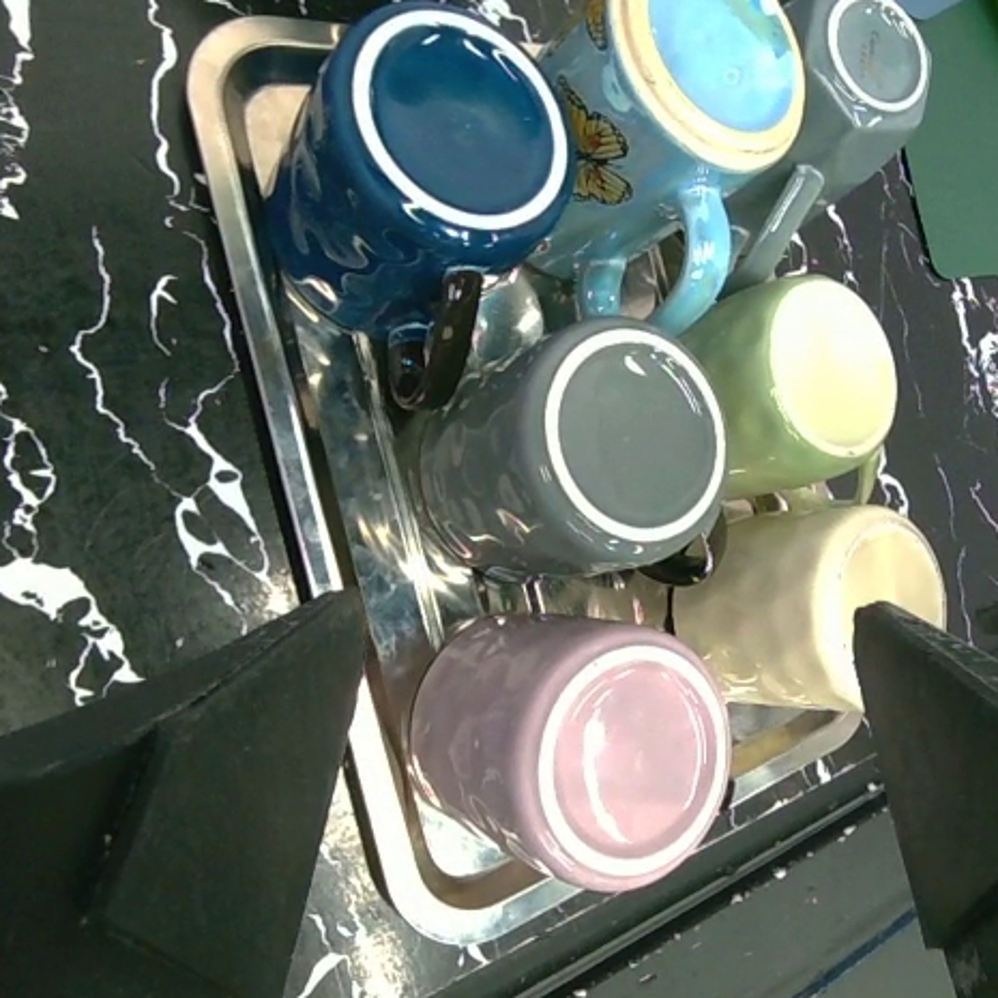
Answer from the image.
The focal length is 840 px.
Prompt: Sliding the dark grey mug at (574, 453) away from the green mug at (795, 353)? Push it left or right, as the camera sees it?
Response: Left

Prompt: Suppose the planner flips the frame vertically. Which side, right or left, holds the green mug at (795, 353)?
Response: Right

